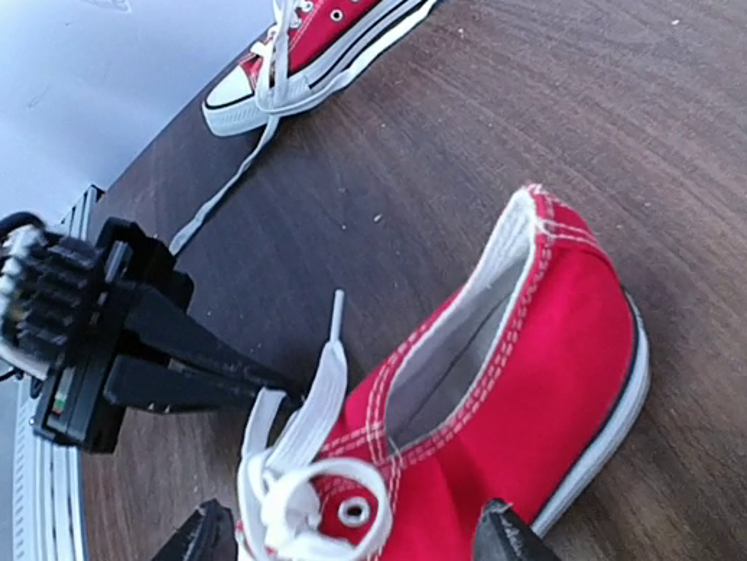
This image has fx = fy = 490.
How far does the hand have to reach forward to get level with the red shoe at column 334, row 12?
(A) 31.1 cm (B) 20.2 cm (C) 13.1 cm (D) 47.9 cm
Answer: A
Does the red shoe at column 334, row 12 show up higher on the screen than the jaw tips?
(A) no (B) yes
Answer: B
